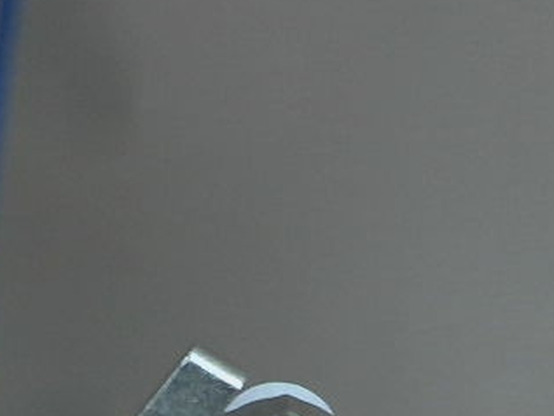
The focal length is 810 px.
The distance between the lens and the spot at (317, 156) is 0.35 metres.
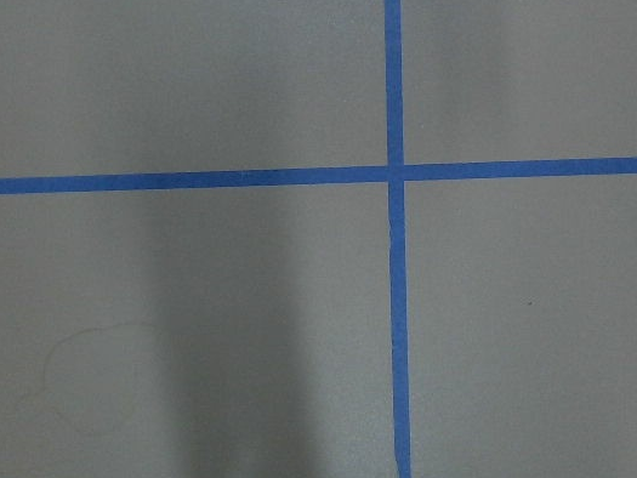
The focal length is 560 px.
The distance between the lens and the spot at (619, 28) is 0.33 metres.
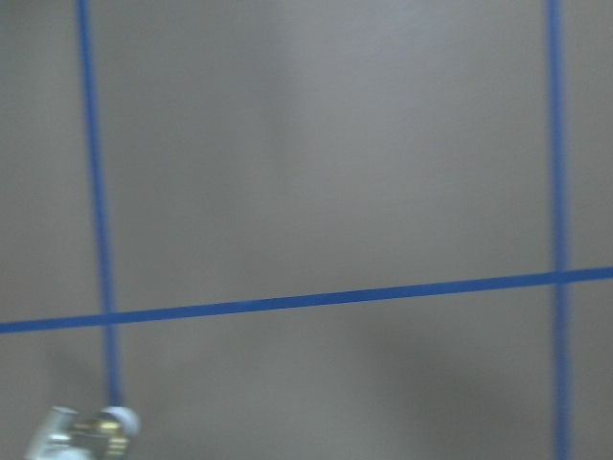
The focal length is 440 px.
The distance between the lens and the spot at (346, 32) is 0.38 metres.
